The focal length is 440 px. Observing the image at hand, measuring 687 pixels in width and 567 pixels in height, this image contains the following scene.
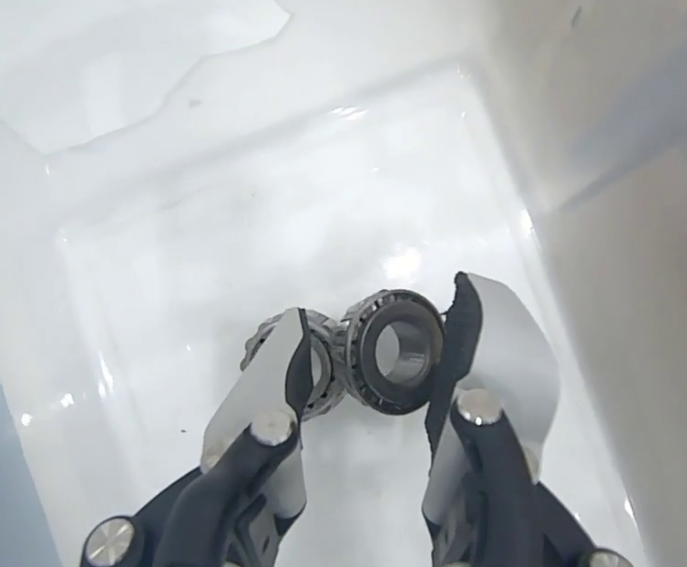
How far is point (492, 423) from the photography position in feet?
0.267

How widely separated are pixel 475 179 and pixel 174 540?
138 millimetres

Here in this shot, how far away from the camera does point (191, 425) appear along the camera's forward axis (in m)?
0.160

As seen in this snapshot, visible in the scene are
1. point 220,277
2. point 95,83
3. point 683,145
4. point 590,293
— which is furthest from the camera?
point 220,277

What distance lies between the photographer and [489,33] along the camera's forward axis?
14.1 centimetres

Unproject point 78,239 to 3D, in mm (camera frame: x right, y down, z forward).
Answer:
(-102, -17, 170)

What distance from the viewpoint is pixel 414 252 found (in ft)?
0.510

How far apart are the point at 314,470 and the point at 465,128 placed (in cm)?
13.4

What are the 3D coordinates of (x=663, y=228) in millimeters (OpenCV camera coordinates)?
(72, -13, 94)

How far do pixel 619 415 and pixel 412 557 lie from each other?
87mm

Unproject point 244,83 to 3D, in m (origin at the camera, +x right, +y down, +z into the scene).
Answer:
(-0.030, -0.061, 0.135)

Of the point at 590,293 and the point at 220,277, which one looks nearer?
the point at 590,293

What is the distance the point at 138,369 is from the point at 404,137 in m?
0.131

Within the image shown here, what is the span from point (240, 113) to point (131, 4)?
0.186 ft

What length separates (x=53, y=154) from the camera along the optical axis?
0.442ft

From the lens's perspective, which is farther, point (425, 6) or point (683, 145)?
point (425, 6)

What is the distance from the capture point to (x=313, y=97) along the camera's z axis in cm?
15.5

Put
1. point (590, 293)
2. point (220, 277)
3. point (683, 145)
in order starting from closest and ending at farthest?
point (683, 145) → point (590, 293) → point (220, 277)

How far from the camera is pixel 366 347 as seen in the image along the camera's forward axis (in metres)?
0.118

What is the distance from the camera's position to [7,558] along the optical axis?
16.4 cm

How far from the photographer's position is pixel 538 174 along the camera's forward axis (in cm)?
14.5

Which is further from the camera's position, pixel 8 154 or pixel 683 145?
pixel 8 154

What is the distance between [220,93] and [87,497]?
0.505ft
